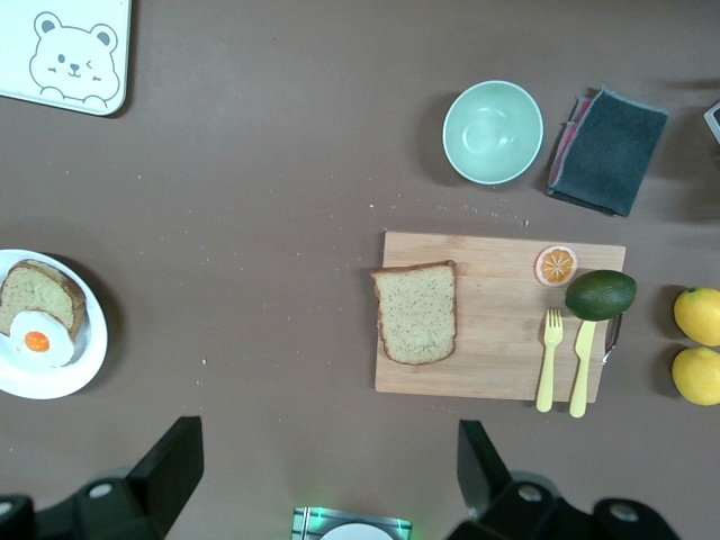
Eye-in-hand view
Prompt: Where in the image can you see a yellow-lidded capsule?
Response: can't see any yellow-lidded capsule

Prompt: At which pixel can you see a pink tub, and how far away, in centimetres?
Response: pink tub not found

